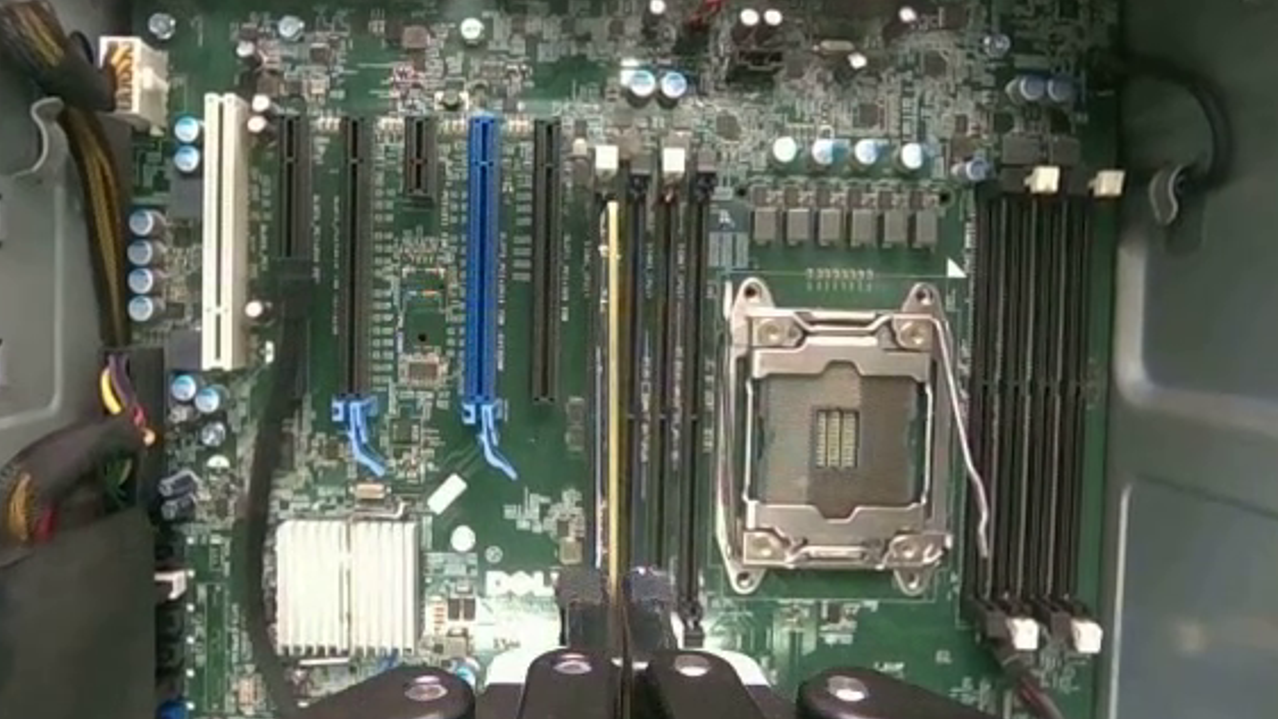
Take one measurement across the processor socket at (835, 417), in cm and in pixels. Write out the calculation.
Physical size ≈ 8.3 cm
Opposite edges: (832, 567), (838, 312)
Size in pixels = √((838 - 832)² + (567 - 312)²) = 255 px
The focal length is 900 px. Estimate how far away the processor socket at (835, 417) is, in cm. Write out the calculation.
Depth = focal length × physical size / size in pixels = 900 × 8.3 / 255 = 29.3 cm
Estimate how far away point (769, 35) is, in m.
0.286
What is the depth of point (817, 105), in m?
0.290
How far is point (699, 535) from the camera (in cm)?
29.3
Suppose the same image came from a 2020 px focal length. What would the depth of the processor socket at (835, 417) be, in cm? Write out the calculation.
Depth = focal length × physical size / size in pixels = 2020 × 8.3 / 255 = 65.7 cm
